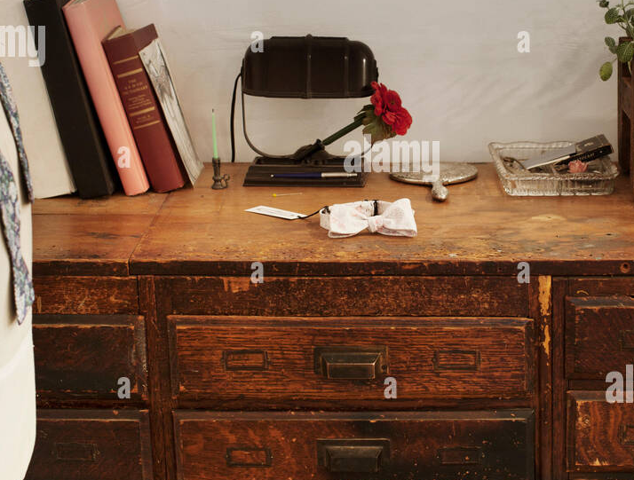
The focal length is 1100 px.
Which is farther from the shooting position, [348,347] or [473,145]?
[473,145]

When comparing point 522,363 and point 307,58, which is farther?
point 307,58

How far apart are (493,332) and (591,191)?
17.8 inches

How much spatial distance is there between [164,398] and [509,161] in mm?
853

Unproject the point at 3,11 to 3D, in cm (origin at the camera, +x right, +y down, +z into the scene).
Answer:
(-57, -41, 203)

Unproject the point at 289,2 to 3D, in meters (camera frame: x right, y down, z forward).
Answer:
(-0.06, -0.49, 2.27)

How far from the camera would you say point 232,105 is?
2305 mm

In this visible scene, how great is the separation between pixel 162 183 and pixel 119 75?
0.74 ft

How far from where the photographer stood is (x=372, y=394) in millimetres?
1841

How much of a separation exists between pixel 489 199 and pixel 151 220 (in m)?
0.64

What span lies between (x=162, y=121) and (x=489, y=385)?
816 mm

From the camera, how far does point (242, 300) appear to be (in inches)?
72.0

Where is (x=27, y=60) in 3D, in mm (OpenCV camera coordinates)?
(-529, -329, 2045)

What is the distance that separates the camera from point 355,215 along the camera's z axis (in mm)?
1925

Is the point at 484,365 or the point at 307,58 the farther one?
the point at 307,58

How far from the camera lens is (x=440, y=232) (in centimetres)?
191

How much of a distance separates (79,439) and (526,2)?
1.21 metres

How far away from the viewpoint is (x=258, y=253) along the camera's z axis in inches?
72.1

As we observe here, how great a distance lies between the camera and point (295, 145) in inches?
94.1

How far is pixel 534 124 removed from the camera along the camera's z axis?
231 centimetres

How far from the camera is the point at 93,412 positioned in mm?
1892
